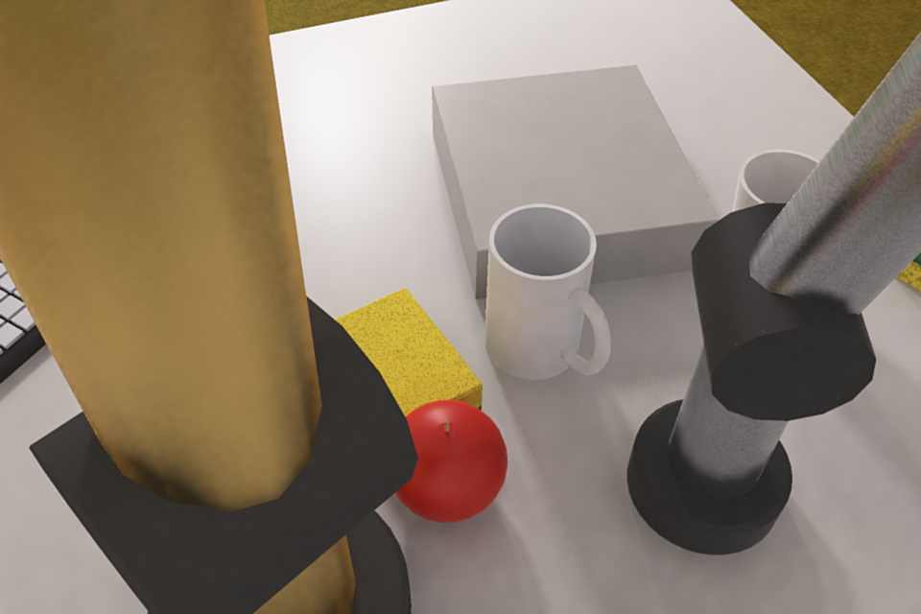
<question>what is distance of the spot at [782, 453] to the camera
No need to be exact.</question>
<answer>Roughly 22 inches.</answer>
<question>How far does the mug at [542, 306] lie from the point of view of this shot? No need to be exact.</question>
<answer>Roughly 22 inches.</answer>
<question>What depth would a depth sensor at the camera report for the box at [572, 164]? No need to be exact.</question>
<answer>Roughly 28 inches.</answer>
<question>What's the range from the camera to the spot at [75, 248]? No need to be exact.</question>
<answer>Roughly 8 inches.</answer>
